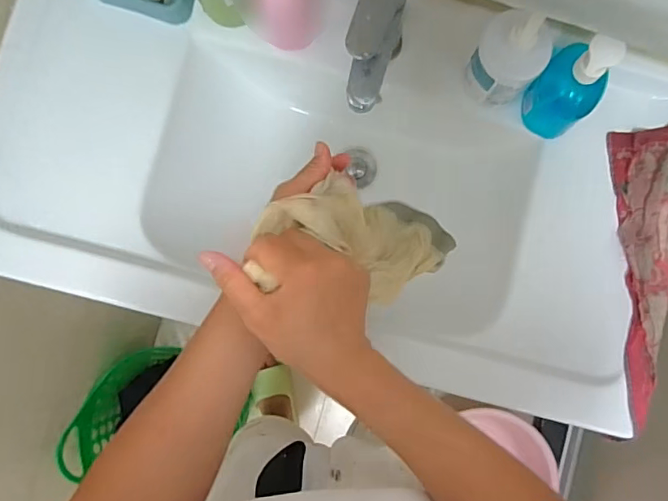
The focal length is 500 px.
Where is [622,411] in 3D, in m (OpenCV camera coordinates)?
(0.363, 0.202, 0.585)

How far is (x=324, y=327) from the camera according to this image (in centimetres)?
35.2

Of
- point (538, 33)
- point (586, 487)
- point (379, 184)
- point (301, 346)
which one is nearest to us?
point (301, 346)

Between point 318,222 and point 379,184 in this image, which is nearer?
point 318,222

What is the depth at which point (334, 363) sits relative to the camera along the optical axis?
1.176 ft

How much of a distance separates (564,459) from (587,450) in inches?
3.24

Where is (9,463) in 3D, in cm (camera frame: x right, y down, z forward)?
(-53.5, 35.7, 87.8)

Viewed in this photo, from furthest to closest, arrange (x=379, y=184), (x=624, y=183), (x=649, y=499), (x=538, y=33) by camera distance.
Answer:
(x=649, y=499) > (x=379, y=184) > (x=624, y=183) > (x=538, y=33)

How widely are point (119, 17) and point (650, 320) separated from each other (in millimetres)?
773

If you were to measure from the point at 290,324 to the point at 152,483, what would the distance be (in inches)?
5.26

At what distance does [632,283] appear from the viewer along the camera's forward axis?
0.593m

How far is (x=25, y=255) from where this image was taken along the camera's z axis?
645 millimetres

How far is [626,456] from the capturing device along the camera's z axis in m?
1.099

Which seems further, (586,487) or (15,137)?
(586,487)

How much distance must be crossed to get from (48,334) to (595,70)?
926 mm

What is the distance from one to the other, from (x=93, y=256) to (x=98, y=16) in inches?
11.89

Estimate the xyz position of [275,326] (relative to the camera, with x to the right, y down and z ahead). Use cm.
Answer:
(-4.1, 5.5, 36.1)

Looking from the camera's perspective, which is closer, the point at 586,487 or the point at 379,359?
the point at 379,359

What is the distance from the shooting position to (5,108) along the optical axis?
2.134 ft

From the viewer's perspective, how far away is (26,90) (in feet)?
2.147

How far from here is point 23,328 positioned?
2.799 ft

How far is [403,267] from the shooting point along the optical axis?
0.470 metres

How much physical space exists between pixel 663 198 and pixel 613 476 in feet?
2.810
